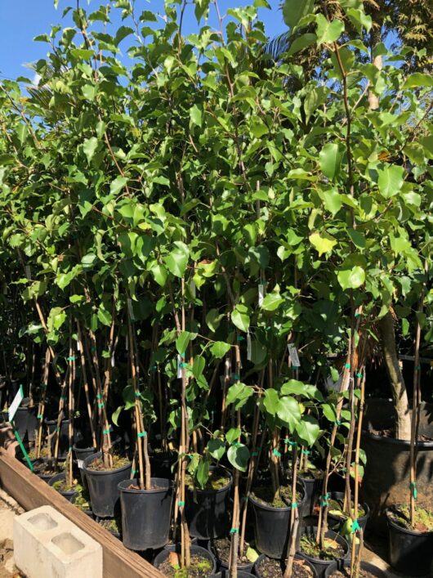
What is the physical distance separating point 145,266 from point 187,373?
19.7 inches

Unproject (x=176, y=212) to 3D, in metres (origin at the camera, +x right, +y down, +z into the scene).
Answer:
(-0.20, -0.38, 2.40)

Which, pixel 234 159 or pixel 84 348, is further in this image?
pixel 84 348

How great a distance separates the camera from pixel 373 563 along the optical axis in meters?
2.46

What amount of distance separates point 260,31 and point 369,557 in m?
2.55

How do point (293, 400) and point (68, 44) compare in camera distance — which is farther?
point (68, 44)

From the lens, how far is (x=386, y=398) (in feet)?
11.7

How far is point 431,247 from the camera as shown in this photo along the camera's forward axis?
1.82 meters

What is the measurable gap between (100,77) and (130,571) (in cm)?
213

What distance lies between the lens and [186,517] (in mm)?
2299

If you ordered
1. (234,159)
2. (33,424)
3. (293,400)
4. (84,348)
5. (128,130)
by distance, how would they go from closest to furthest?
(293,400)
(234,159)
(128,130)
(84,348)
(33,424)

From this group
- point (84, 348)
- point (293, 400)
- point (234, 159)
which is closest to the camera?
point (293, 400)

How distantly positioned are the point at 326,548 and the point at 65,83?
2.41 metres

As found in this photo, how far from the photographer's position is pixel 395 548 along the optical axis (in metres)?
2.39

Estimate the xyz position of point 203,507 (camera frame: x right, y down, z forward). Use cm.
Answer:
(-6, 103, 224)

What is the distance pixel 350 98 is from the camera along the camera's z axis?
5.95 ft

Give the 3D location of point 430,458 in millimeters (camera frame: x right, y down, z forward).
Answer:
(1182, 932, 2619)

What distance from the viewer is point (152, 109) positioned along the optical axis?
1971 millimetres

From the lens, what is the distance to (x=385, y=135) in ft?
4.23

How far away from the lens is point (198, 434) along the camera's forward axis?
2488 mm

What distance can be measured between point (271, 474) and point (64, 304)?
63.0 inches

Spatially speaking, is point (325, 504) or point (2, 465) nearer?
point (325, 504)

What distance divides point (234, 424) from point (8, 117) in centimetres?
211
